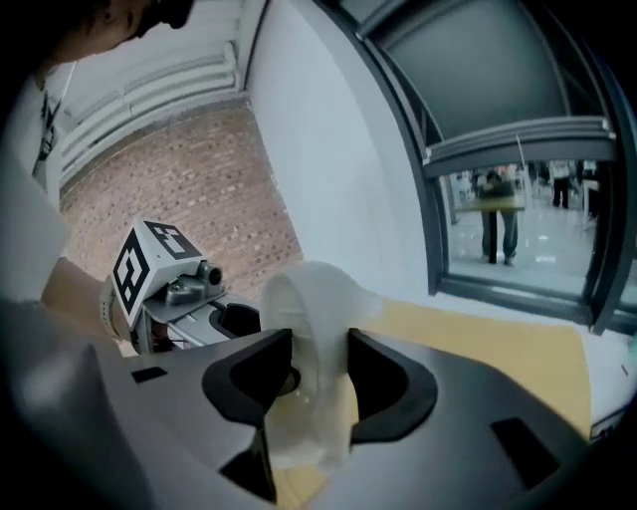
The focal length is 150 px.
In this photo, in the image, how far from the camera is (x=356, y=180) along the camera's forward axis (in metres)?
0.587

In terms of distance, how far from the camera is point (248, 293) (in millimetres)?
1380

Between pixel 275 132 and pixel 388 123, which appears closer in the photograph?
pixel 388 123

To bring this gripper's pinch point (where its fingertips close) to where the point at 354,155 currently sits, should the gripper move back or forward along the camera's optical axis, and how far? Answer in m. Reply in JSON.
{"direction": "forward", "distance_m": 0.427}

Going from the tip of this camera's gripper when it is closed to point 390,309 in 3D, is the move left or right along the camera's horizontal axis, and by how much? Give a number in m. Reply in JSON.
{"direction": "right", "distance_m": 0.186}

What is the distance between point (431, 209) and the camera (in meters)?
0.608

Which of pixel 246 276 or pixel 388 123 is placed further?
pixel 246 276

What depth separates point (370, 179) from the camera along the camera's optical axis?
52.6 cm

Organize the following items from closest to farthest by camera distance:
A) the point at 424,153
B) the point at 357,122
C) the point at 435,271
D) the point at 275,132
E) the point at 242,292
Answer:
1. the point at 357,122
2. the point at 424,153
3. the point at 435,271
4. the point at 275,132
5. the point at 242,292

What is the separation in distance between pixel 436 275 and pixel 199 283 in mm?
962

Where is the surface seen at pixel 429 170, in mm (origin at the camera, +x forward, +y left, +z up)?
(534, -491, 381)

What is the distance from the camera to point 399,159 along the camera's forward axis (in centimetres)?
52.2

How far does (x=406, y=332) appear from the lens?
26.7 centimetres

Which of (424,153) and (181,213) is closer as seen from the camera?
(424,153)

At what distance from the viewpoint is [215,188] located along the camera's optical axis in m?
1.147

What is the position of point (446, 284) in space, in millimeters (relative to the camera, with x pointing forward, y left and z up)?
(712, -729, -164)

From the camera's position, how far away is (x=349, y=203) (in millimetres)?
687

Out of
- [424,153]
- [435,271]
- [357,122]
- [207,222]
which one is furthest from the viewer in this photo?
[207,222]

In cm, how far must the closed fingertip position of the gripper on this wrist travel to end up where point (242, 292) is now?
148.0

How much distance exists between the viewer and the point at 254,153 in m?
1.269

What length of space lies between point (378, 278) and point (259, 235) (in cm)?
114.8

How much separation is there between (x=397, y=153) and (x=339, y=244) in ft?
1.862

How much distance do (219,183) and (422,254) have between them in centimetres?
165.0

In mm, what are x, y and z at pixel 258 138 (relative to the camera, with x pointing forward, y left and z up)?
(1261, 636, 1208)

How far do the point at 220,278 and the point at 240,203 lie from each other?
4.595ft

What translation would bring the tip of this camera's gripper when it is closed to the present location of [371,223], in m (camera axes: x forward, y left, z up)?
(0.514, -0.230, 0.192)

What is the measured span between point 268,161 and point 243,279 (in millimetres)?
1205
